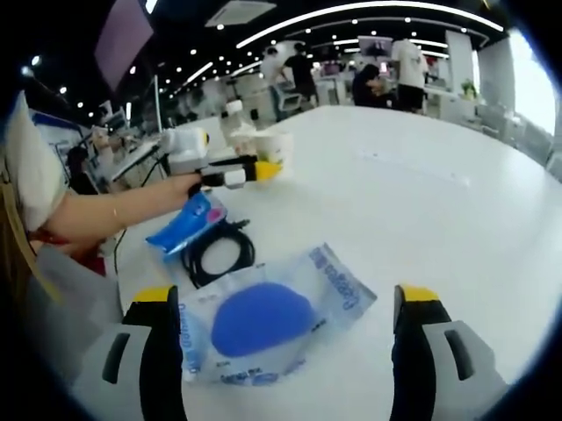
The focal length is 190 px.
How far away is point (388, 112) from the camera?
699mm

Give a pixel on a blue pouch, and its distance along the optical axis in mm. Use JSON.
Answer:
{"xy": [184, 224], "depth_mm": 266}

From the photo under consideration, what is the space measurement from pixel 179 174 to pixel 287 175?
0.609 ft

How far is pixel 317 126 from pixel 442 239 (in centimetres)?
58.0

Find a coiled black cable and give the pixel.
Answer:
[215, 254]

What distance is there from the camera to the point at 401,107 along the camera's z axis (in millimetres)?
1760

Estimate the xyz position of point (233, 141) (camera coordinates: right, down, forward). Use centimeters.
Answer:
(-10.3, -13.1, 34.7)

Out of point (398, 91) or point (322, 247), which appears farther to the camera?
point (398, 91)

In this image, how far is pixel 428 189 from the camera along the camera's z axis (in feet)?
0.854

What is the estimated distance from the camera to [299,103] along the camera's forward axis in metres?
2.731

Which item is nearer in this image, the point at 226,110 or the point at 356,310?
the point at 356,310

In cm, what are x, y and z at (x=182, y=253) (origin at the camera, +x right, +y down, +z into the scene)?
(-16.2, 7.2, 25.6)

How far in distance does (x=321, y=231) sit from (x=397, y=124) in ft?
1.883

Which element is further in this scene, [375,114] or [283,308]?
[375,114]

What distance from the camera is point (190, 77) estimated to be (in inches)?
137.81

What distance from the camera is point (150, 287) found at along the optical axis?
8.77 inches

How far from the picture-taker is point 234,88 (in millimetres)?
3948

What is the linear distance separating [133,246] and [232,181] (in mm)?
298

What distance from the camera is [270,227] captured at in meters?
0.280
